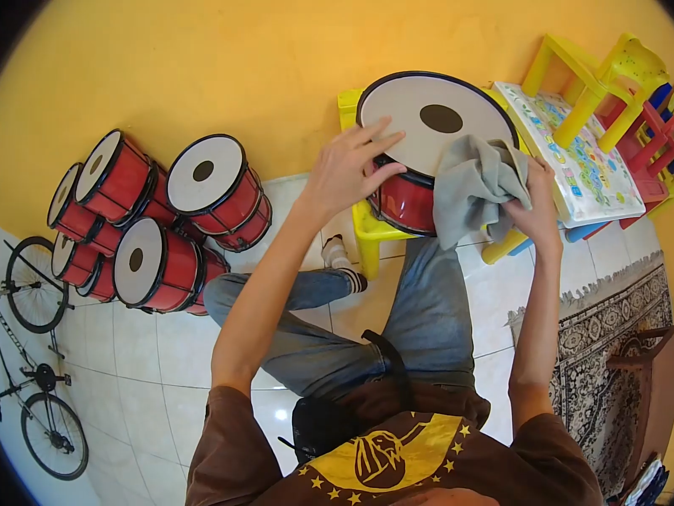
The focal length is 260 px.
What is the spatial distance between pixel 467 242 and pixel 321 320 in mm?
573

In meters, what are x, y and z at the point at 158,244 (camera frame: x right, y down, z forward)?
(-0.467, -0.026, 0.562)

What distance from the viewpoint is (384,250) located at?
847 millimetres

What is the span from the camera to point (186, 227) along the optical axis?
33.06 inches

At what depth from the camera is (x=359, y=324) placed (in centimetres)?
88.6

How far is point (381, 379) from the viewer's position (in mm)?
400

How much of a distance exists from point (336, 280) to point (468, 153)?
1.691ft

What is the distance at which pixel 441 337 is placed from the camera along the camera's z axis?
0.46 m

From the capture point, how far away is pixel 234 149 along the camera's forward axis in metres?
0.65

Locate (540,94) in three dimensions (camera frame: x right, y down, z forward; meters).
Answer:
(0.648, -0.527, 0.523)

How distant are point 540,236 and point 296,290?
0.55 m

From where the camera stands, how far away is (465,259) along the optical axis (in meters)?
0.85

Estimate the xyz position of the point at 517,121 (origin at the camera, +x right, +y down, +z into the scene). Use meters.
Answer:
(0.503, -0.381, 0.531)

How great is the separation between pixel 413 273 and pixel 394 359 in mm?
233

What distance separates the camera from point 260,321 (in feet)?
0.98

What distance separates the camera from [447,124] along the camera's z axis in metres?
0.34
